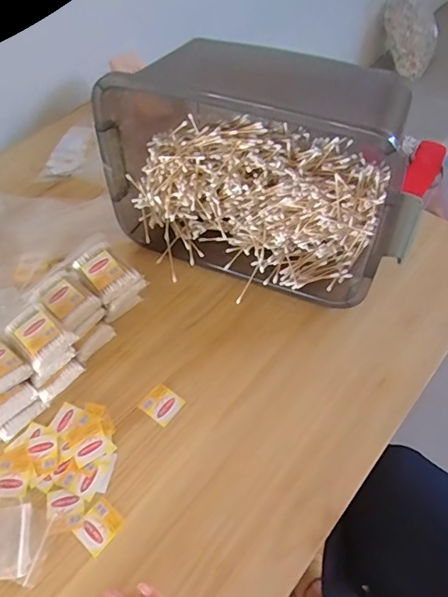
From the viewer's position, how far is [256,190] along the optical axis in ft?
2.182

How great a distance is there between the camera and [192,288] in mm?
681

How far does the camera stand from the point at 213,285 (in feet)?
2.233

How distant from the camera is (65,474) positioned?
20.94 inches

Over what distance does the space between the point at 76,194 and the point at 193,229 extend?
0.227 m

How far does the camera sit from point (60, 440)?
1.809 feet

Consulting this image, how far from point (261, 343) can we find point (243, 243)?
6.17 inches

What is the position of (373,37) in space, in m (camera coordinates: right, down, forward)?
(0.641, -1.123, 2.083)

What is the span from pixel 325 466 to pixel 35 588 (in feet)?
1.045

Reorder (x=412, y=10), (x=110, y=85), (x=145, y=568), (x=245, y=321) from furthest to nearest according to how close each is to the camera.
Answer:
(x=412, y=10) > (x=245, y=321) > (x=110, y=85) > (x=145, y=568)

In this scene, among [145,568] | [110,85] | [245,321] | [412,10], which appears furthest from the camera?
[412,10]

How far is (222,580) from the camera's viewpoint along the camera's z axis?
469 mm

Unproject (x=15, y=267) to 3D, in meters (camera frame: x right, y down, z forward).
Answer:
(-0.289, -0.043, 0.677)

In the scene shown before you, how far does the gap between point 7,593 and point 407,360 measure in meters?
0.498

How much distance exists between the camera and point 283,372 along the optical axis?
610mm

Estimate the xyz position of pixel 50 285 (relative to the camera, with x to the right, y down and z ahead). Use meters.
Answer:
(-0.215, -0.017, 0.603)

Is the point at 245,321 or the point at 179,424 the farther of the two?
the point at 245,321

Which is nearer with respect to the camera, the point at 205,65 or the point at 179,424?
the point at 179,424

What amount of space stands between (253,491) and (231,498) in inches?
0.99

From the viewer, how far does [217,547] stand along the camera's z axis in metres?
0.490

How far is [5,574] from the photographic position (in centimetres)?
47.7

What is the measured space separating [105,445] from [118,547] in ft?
0.345

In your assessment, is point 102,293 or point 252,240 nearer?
point 102,293
